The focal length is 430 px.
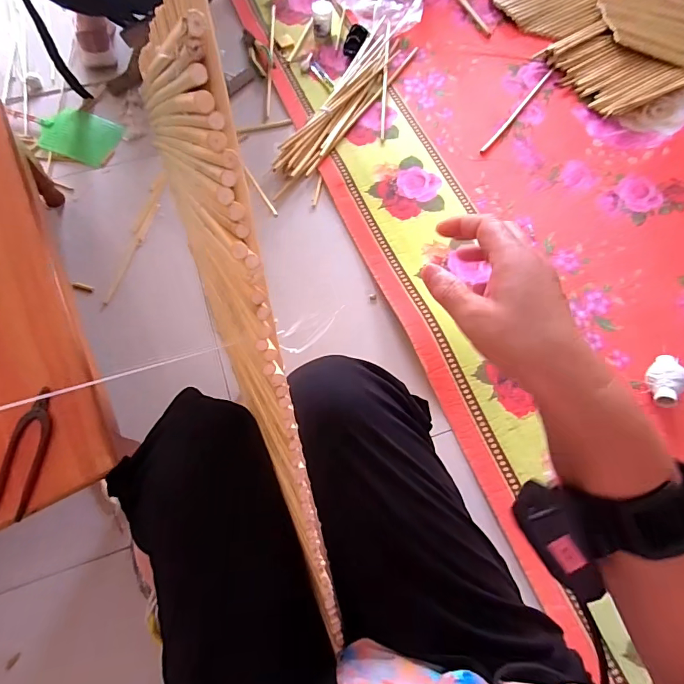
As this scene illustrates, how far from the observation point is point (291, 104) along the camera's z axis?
1.024 metres

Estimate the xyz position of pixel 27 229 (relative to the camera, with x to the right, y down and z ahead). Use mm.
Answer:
(-480, -174, 633)

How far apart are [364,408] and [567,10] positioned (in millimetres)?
1354

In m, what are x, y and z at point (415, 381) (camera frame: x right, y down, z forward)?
(0.142, 0.074, 0.830)

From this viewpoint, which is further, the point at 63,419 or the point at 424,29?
the point at 424,29

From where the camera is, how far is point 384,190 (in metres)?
0.946

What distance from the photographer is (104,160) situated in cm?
95.9

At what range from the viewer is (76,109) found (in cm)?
99.3

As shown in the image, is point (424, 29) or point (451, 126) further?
point (424, 29)

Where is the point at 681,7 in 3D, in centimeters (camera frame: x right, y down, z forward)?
(89.9, -88.7, 107.9)

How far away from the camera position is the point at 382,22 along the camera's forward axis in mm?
1074

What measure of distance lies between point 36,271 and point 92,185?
0.452 metres

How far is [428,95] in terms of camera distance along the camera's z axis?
1047mm

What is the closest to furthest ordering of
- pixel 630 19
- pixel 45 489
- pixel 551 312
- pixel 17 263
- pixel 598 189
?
pixel 551 312 → pixel 45 489 → pixel 17 263 → pixel 598 189 → pixel 630 19

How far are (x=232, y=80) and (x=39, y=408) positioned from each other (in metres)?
0.857

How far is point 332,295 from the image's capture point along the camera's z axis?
0.887m

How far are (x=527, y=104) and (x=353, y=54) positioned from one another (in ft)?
1.517

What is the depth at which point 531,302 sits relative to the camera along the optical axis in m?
0.249

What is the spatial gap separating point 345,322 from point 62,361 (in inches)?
19.54

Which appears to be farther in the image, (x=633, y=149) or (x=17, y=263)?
(x=633, y=149)

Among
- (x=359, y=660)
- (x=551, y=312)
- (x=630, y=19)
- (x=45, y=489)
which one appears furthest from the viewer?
(x=630, y=19)

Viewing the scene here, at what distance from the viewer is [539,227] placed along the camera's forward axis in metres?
0.929
